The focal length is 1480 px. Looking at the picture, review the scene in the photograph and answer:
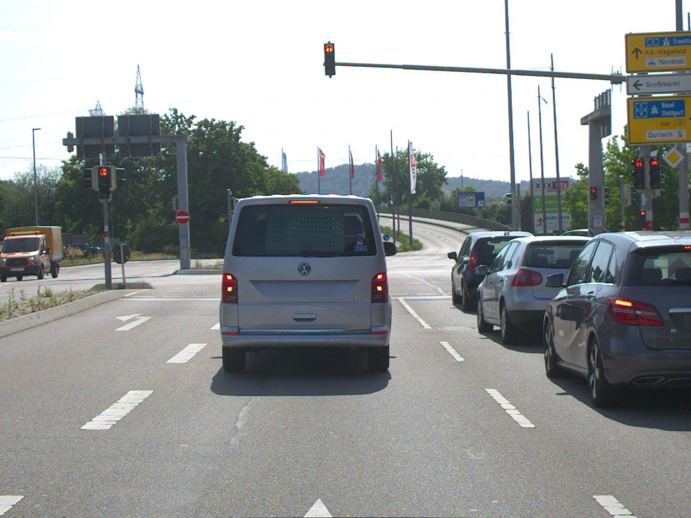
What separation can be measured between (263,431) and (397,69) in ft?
89.0

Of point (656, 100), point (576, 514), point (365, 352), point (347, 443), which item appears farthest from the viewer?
point (656, 100)

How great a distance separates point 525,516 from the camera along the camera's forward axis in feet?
26.4

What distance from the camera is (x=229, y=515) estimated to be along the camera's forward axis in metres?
8.06

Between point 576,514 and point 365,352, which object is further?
point 365,352

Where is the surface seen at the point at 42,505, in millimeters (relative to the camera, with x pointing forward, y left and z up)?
(8404, 1717, -1388)

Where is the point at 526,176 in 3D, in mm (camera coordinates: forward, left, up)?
(64842, -7937, 3578)

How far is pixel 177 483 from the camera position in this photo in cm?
911

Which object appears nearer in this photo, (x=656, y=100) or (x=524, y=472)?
(x=524, y=472)

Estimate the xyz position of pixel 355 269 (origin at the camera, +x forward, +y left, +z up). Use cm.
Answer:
(1567, -11, -11)

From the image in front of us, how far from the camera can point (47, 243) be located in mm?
70211

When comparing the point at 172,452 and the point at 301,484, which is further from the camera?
the point at 172,452

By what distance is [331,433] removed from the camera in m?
11.5

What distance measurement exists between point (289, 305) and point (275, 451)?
522 cm

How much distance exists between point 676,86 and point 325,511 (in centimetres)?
3116

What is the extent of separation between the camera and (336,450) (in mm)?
10516

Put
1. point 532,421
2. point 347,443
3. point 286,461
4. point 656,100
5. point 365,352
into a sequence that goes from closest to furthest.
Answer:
point 286,461
point 347,443
point 532,421
point 365,352
point 656,100

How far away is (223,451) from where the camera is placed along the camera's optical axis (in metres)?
10.4

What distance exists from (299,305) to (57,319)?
10.8 meters

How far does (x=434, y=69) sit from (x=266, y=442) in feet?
90.9

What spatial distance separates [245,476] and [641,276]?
4.81 metres

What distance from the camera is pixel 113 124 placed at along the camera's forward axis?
6427 cm

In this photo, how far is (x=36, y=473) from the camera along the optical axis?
30.8 ft
